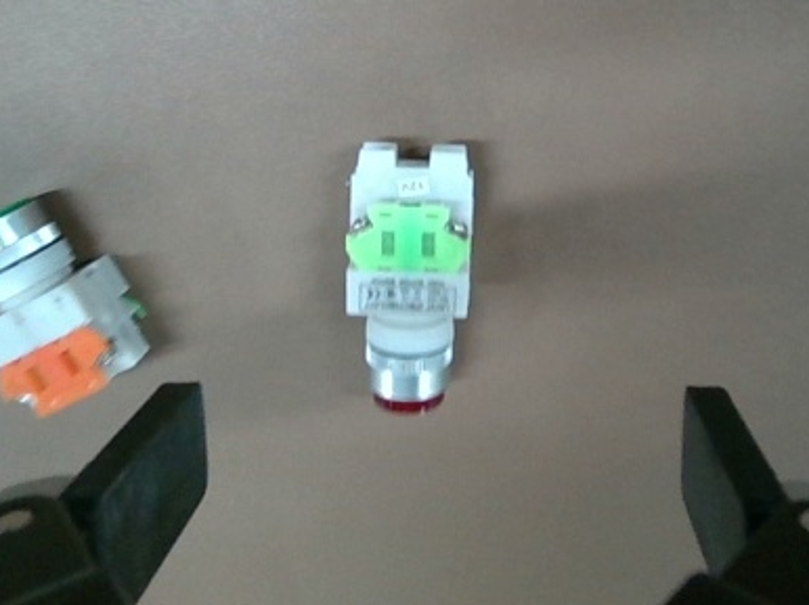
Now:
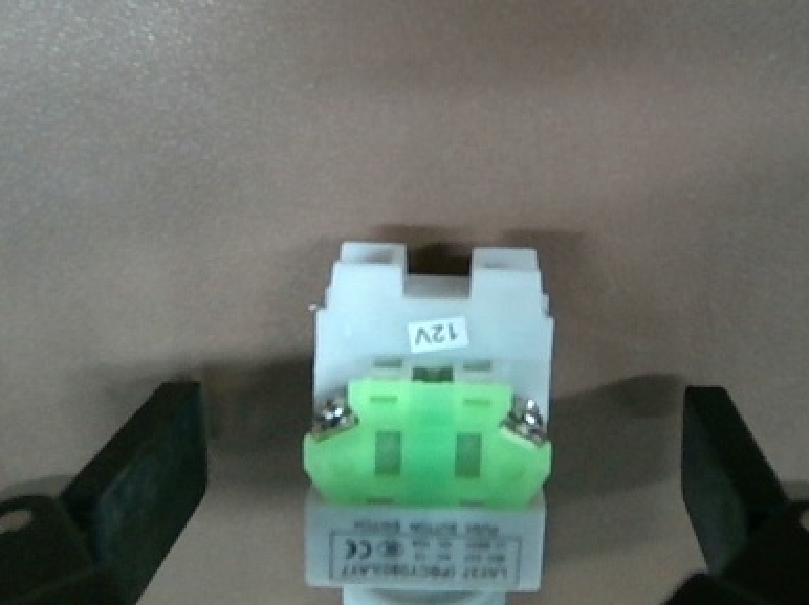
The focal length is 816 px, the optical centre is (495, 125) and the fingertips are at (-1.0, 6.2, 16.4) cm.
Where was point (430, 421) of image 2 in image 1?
[409, 226]
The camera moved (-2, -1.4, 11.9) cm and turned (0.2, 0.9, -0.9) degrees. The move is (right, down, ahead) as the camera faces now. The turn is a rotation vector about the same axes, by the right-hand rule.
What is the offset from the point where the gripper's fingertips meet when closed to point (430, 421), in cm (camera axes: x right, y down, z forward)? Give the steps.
Same point in image 1: (409, 226)
Lens distortion: small
Corrected for the turn = (409, 226) rotated by (-0.2, -0.9, 0.9) degrees = (394, 228)
Shift in y = 228 − 421 = -193 px
Pixels from centre = 228 − 125 = 103 px
Depth = (focal length × move down − pixels from centre × move ahead) / shift = (816 × (-1.4) − 103 × 11.9) / (-193) = (-1142.4 − 1225.7) / (-193) = -2368.1 / (-193) = 12.3 cm
Right of the camera = (x − centre x) × depth / focal length = (430 − 495) × 12.3 / 816 = -1.0 cm
Down from the camera = (y − centre y) × depth / focal length = (421 − 125) × 12.3 / 816 = 4.5 cm
Offset = (right, down, depth) − fingertips = (-1.0, 4.5, 12.3) − (-1.0, 6.2, 16.4) = (0.0, -1.7, -4.1) cm
Would closing now pinch that exact spot? no
